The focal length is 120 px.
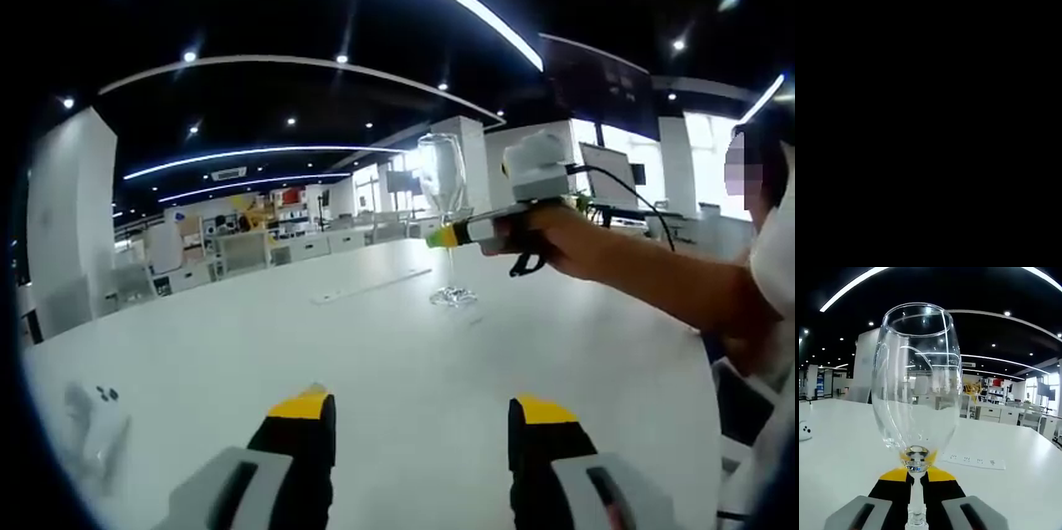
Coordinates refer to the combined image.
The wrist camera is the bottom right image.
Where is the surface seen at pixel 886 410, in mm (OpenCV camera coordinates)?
(-28, 8, 73)

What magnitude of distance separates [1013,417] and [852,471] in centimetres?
258.1

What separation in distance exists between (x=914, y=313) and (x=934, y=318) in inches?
0.55

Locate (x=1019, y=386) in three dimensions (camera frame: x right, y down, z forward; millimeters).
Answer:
(4312, -691, 4715)

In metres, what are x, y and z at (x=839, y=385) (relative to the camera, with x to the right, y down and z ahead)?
(-4.616, -0.814, 4.992)

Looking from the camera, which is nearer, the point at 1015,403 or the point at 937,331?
the point at 937,331

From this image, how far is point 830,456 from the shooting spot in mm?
235

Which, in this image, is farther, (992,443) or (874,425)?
(874,425)

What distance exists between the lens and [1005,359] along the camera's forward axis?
420.3cm

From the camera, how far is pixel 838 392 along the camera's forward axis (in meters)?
4.98

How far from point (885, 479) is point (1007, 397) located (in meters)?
5.58

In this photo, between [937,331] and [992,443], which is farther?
[992,443]

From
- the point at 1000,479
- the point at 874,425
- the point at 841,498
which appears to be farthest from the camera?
the point at 874,425

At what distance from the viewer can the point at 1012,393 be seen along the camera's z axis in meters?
4.85

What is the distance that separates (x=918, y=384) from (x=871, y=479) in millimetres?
262

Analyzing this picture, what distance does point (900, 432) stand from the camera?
0.240 ft

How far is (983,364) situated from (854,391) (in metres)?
5.25

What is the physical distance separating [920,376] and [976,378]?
582.9 centimetres

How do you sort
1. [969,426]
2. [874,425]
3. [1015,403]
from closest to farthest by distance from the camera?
[874,425] → [969,426] → [1015,403]

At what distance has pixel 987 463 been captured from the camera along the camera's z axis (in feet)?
1.02

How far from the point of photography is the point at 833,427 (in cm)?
44.5

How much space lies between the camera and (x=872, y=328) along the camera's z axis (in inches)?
98.79

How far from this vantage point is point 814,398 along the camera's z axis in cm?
391.1
